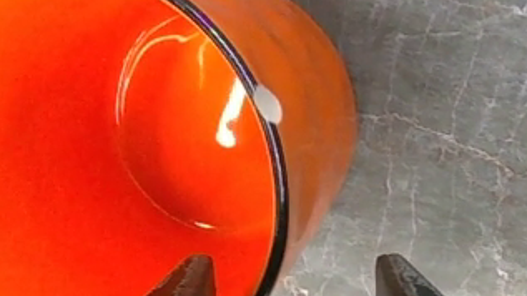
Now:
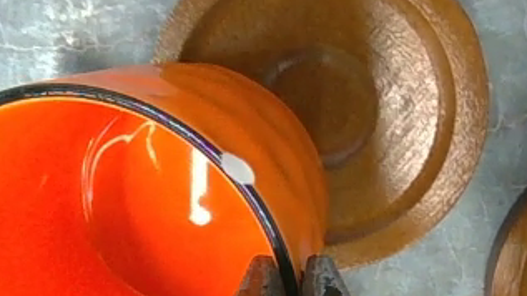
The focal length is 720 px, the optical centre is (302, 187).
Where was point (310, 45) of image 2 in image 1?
out of view
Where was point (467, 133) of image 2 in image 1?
out of view
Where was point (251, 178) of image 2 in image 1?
moved
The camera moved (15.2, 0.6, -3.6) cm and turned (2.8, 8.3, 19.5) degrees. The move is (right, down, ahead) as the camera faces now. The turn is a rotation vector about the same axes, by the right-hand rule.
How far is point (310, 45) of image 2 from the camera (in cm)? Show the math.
Same point in image 1: out of view, so can't triangulate
Estimated depth ≈ 22.6 cm
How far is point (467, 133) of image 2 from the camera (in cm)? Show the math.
Same point in image 1: out of view, so can't triangulate
Estimated depth ≈ 22.7 cm
